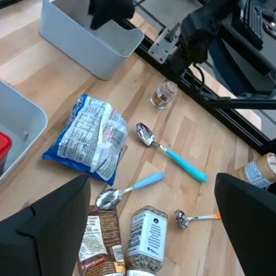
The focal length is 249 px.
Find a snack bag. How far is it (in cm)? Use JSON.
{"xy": [88, 137], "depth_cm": 37.9}
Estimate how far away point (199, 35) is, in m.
0.568
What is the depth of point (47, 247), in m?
0.066
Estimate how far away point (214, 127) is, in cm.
67.0
